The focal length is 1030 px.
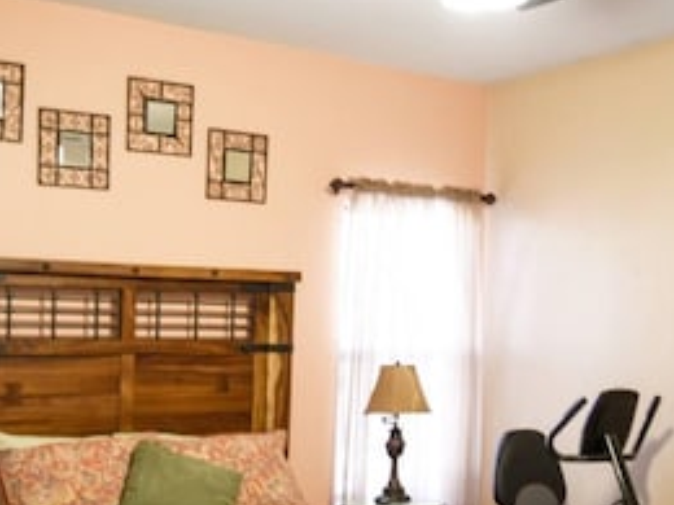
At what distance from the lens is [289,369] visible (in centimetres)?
475

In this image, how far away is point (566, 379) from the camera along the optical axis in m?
5.10

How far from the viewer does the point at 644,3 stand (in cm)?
425

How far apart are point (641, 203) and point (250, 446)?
2.14 metres

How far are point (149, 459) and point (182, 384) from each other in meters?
0.80

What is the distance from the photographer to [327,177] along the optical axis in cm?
506

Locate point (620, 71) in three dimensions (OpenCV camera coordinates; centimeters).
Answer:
(131, -82, 498)

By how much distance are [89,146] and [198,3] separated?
73 centimetres

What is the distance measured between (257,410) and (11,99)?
1698mm

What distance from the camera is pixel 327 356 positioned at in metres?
4.98

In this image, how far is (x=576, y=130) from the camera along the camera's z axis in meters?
5.18

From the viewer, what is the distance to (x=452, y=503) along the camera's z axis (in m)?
5.29

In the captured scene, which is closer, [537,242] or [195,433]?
[195,433]

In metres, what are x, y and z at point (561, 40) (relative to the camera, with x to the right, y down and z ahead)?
(0.99, -0.93, 4.76)

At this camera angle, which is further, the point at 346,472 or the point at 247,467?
the point at 346,472

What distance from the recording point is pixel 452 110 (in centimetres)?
554

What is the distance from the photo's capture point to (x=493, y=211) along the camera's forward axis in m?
5.59

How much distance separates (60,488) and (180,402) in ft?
3.12

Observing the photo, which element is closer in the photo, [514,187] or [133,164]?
[133,164]

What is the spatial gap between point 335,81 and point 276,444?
6.10 ft

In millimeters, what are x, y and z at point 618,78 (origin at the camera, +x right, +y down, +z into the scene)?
(1298, -791, 4983)
